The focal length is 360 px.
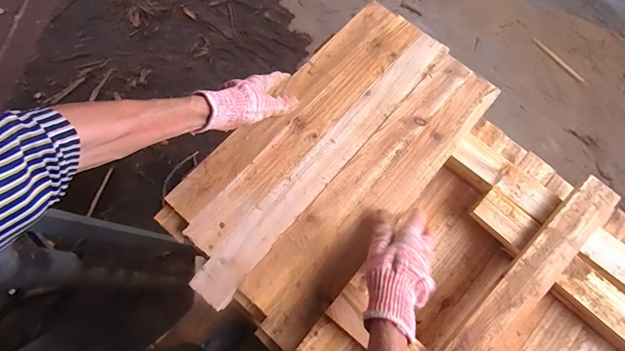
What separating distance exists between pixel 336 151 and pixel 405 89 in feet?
0.495

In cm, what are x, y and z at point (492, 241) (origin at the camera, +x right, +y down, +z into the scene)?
(28.0, 10.2, 56.4)

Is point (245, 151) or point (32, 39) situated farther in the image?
point (32, 39)

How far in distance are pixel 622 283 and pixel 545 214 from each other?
0.439 feet

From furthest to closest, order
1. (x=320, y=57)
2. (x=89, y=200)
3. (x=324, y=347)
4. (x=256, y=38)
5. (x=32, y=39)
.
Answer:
(x=256, y=38) > (x=89, y=200) > (x=32, y=39) > (x=320, y=57) > (x=324, y=347)

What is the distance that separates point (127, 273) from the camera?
1473 mm

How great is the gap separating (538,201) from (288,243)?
38.5 centimetres

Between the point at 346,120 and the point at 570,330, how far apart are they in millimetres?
452

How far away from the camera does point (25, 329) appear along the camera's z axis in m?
1.829

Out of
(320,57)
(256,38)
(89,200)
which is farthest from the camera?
(256,38)

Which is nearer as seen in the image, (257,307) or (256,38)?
(257,307)

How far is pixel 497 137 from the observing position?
628 millimetres

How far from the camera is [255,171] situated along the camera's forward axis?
0.509 m

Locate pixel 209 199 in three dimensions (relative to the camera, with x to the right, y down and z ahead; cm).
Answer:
(-13.9, 3.2, 49.4)

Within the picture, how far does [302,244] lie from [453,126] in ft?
0.934

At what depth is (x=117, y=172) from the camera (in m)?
2.466

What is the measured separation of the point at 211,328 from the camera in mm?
1179

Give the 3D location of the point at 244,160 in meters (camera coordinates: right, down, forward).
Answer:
(-0.097, -0.021, 0.513)

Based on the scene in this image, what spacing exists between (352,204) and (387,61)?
9.65 inches

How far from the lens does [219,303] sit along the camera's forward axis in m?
0.451

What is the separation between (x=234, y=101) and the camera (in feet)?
1.510

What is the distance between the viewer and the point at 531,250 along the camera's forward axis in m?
0.508

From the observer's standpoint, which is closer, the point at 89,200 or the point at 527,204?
the point at 527,204
